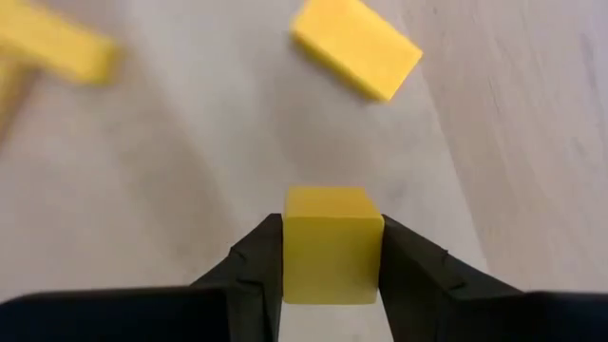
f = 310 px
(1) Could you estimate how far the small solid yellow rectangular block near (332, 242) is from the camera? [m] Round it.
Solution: About 0.09 m
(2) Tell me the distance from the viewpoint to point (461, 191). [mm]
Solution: About 193 mm
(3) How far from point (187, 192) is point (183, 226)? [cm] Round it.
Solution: About 2 cm
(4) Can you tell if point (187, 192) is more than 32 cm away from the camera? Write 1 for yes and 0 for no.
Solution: 0
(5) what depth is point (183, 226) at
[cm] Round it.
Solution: About 19 cm
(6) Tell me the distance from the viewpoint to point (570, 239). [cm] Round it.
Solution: About 20 cm
